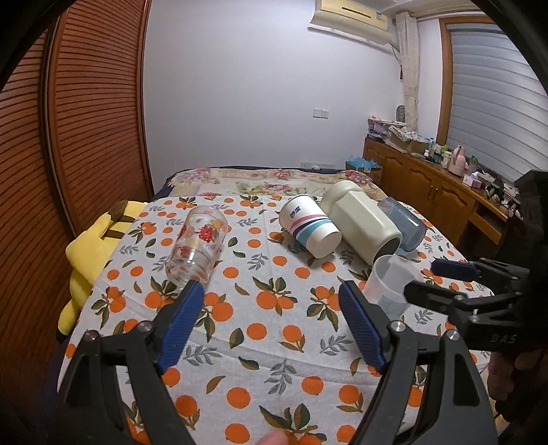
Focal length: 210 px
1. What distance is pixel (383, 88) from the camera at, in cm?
181.7cm
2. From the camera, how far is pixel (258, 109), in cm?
187.0cm
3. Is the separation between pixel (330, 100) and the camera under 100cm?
no
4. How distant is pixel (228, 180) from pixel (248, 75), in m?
1.268m
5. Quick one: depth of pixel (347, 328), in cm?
20.7cm
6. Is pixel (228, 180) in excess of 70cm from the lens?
yes
